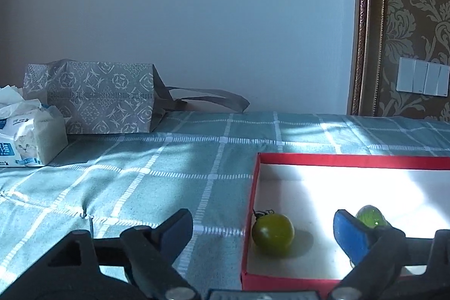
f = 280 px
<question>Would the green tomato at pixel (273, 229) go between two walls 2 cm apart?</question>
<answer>No.</answer>
